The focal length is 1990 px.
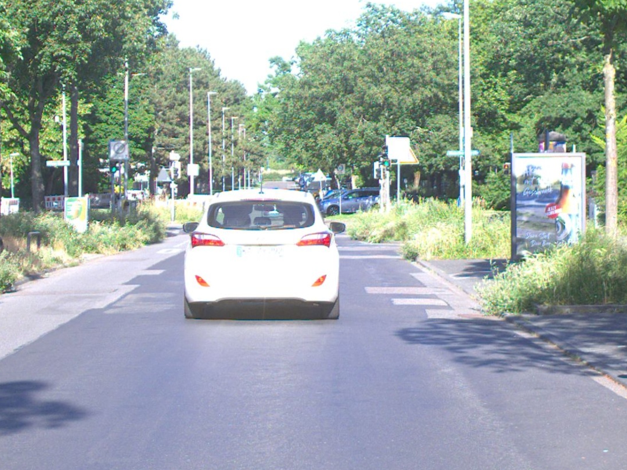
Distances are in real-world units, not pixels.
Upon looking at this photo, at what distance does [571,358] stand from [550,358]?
212 millimetres

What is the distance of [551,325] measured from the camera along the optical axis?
73.3 feet

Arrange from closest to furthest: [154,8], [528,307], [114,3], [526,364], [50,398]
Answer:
[50,398] → [526,364] → [528,307] → [114,3] → [154,8]

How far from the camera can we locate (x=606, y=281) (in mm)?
23485

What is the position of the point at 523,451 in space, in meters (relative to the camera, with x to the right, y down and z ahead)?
(1.24, 1.27, 11.76)

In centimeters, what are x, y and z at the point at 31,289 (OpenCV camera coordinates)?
(-432, 83, 3047)

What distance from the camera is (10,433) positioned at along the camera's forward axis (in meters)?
12.4

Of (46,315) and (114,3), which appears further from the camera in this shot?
(114,3)

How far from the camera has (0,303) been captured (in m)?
27.4

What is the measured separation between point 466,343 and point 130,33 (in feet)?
102

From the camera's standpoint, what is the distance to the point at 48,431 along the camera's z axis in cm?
1245

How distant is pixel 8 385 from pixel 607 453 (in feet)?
18.5

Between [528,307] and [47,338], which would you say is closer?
[47,338]

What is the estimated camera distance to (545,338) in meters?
20.9

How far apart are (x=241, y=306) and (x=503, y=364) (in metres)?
5.70

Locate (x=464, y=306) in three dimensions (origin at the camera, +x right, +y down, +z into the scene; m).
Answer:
(1.99, 0.94, 26.27)

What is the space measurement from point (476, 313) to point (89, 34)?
2392 cm

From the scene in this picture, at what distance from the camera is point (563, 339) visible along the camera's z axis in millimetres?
20462

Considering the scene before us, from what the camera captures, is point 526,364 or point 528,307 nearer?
point 526,364

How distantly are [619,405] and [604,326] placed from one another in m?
7.74

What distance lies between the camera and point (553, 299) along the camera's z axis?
24185 mm

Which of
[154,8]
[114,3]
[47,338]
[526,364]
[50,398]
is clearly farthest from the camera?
[154,8]

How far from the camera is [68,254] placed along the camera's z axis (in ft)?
130
